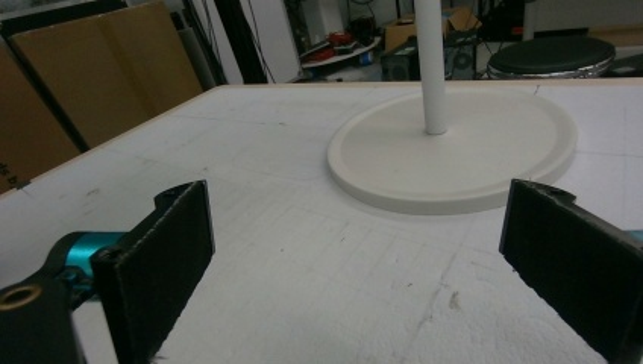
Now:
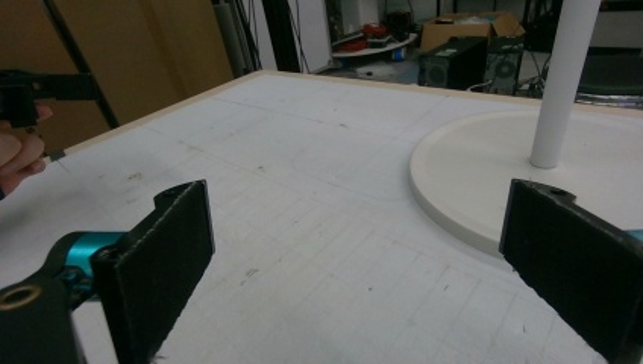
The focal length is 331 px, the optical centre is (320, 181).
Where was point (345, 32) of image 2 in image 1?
[311, 43]
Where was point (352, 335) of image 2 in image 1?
[261, 286]
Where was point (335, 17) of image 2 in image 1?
[301, 29]
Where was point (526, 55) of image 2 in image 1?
[481, 45]
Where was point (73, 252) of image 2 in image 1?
on the gripper
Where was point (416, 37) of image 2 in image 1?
[380, 40]
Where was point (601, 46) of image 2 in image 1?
[547, 30]
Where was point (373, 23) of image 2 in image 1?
[338, 31]
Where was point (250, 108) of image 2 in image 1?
[203, 120]
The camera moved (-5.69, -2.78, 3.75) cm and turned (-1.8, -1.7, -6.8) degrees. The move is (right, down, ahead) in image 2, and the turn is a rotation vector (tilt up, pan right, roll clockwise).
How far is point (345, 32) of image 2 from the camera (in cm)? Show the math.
Match in image 1: (311, 43)
Lens distortion: small
With the camera's turn undone = (311, 43) rotated by (1.8, 1.7, 6.8) degrees = (338, 31)
Shift in x = 338 - 345 = -7 px, too small to triangulate
Estimated depth ≈ 318.9 cm
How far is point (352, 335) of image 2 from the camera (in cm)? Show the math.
Match in image 1: (261, 286)
Lens distortion: small
With the camera's turn undone = (261, 286) rotated by (1.8, 1.7, 6.8) degrees = (260, 267)
Shift in x = 260 - 352 = -92 px
Pixels from centre = 260 - 320 = -60 px
Depth = (focal length × move right - pixels from centre × move ahead) / shift = (331 × (-5.69) - (-60) × 3.75) / (-92) = (-1883.39 - (-225)) / (-92) = -1658.39 / (-92) = 18.0 cm
